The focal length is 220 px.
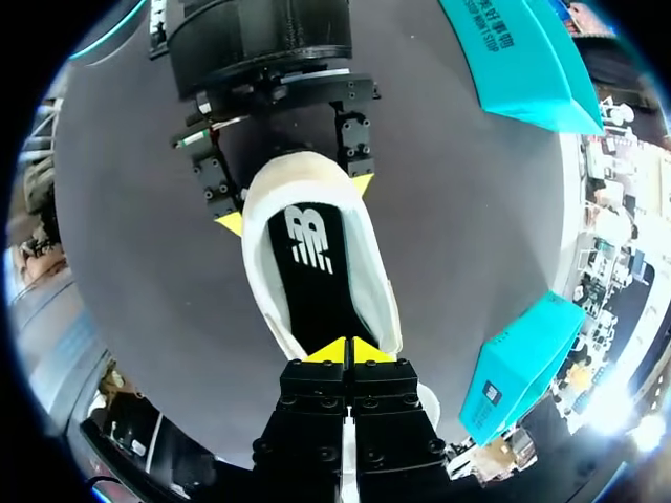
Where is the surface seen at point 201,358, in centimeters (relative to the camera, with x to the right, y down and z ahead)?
(-19.0, 12.9, 21.4)

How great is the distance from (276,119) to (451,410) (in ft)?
2.246

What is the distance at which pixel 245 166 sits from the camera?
17.2 centimetres

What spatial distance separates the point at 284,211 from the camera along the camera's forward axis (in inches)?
6.12

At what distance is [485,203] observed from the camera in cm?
25.7

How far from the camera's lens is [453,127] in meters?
0.211

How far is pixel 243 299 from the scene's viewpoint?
0.209 meters

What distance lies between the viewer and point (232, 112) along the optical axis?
0.307ft

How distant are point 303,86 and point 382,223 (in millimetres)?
157

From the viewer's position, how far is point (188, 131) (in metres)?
0.092

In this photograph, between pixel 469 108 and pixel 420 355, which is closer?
pixel 469 108

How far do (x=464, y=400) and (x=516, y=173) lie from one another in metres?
0.549

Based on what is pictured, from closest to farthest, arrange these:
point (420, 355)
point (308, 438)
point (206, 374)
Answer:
point (308, 438) < point (206, 374) < point (420, 355)

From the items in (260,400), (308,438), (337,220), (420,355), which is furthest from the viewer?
(420,355)

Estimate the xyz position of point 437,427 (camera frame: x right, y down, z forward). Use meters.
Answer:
(0.251, 0.487, 0.459)

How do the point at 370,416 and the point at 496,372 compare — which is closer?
the point at 370,416

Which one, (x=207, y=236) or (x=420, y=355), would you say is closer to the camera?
(x=207, y=236)

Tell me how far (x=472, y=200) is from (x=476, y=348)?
0.954ft

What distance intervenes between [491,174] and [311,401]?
323mm

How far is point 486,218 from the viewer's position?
0.265 m

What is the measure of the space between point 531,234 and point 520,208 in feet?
0.239

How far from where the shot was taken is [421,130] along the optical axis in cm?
20.4

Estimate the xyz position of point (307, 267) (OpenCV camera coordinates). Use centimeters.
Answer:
(-3.4, 0.8, 17.5)
